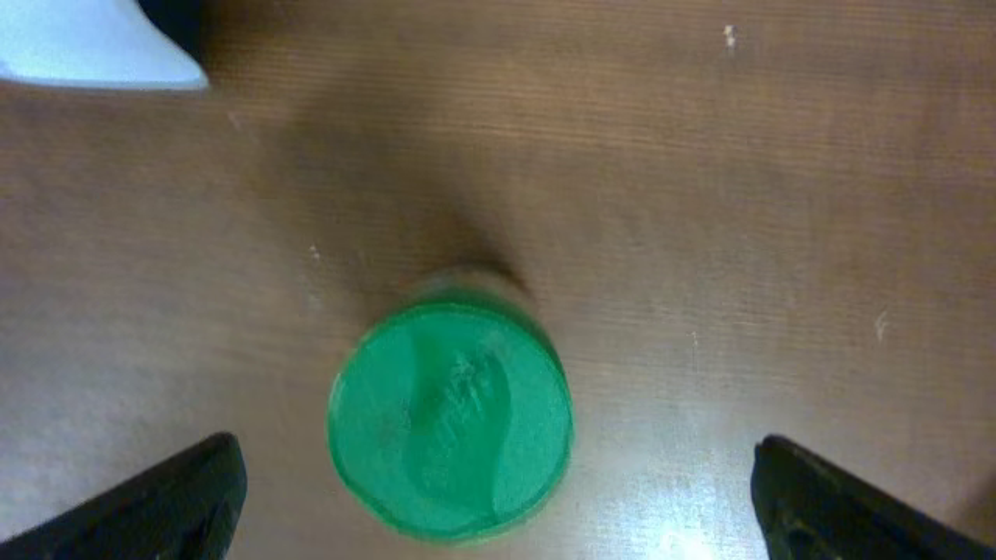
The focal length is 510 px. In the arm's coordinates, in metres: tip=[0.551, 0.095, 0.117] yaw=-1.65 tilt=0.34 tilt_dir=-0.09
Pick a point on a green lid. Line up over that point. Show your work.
Green lid: pixel (452, 399)
Spot straight below the gripper: (493, 406)
Offset right in the image ≈ -0.010 m
Offset up in the image ≈ 0.001 m
Image right, in the arm's axes = (cos(yaw), sin(yaw)) = (cos(-1.65), sin(-1.65)) = (-0.079, -0.997)
Image up, in the arm's axes = (-sin(yaw), cos(yaw)) = (0.997, -0.079)
Move = offset right · image right + offset up · image up = -0.010 · (-0.079, -0.997) + 0.001 · (0.997, -0.079) = (0.002, 0.010) m
Goal = tip + move = (0.551, 0.095) + (0.002, 0.010) = (0.553, 0.105) m
Distance to move = √(0.002² + 0.010²) = 0.010 m
Lined up to begin with (within 0.02 m)? 0.010 < 0.02, so yes
